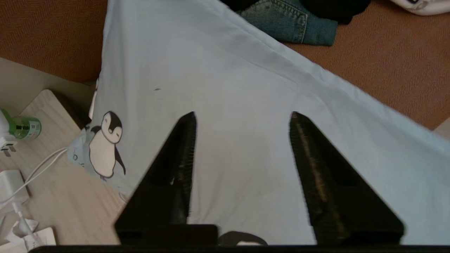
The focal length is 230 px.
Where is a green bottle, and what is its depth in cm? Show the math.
Pixel: (24, 127)
Endpoints: (15, 137), (21, 116)
Span in pixels = √((21 − 15)² + (137 − 116)²) = 22 px
Physical span ≈ 4.5 cm
Depth = focal length × physical span / span in pixels = 230 × 4.5 / 22 = 47.0 cm
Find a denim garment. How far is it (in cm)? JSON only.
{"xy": [280, 17], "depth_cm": 39.9}
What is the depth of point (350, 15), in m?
0.390
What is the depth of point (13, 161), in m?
0.481
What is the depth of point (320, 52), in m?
0.410
